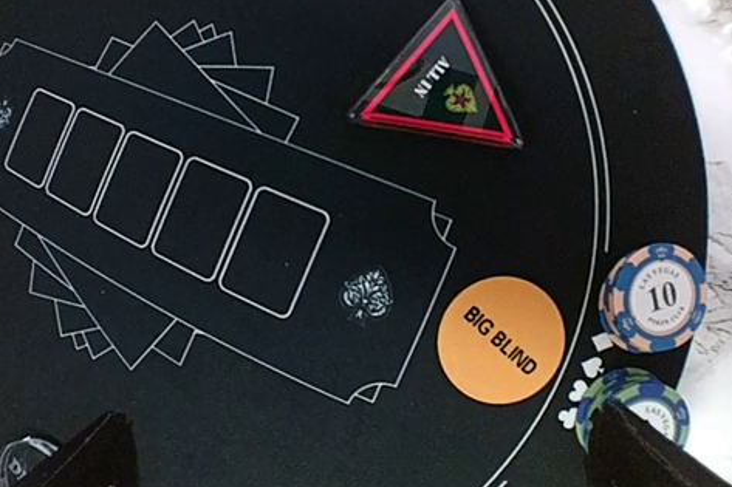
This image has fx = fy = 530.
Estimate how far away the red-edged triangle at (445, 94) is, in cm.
21.4
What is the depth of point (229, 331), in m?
0.208
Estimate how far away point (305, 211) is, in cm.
21.2
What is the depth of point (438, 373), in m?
0.194
